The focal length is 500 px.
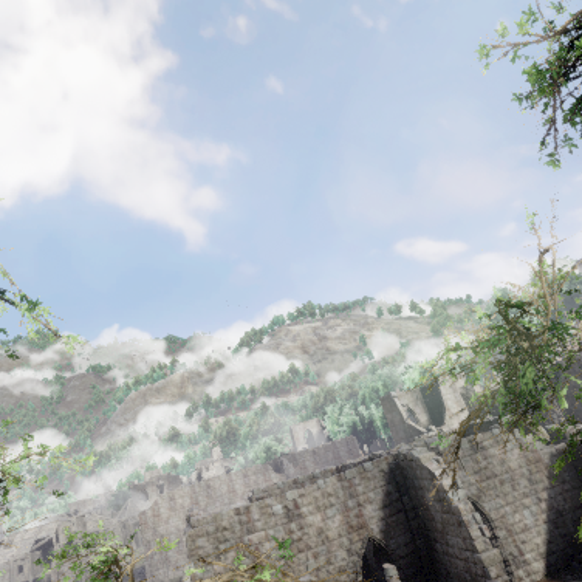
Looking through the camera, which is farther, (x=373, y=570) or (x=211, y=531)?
(x=373, y=570)

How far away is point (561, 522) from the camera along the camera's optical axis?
26130 mm

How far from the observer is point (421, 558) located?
23.9 m

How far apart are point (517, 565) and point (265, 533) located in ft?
39.3

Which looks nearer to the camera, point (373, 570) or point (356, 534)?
point (356, 534)

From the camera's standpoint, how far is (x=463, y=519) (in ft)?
66.5

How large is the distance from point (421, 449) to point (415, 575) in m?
5.62

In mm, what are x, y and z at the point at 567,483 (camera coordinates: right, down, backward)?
(13925, 9503, -26841)

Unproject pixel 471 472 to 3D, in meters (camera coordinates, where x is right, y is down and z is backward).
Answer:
(8.87, 8.77, -26.04)

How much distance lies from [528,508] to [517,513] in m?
0.66

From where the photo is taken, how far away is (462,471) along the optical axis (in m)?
26.0

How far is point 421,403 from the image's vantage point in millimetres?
52322

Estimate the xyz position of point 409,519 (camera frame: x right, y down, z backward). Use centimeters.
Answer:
(540, 1030, -2440)

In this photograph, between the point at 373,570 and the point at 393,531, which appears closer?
the point at 393,531

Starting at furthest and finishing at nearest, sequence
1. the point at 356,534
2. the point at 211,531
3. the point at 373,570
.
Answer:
the point at 373,570 > the point at 356,534 > the point at 211,531

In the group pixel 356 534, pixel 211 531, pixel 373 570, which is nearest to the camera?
pixel 211 531

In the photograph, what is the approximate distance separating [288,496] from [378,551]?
5.18m

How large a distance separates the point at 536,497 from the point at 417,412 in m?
25.2

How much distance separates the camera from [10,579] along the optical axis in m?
68.1

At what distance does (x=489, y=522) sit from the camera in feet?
83.5

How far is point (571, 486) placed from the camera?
2683 cm

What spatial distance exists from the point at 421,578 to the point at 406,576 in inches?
28.6

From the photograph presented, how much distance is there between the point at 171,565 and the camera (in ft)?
216
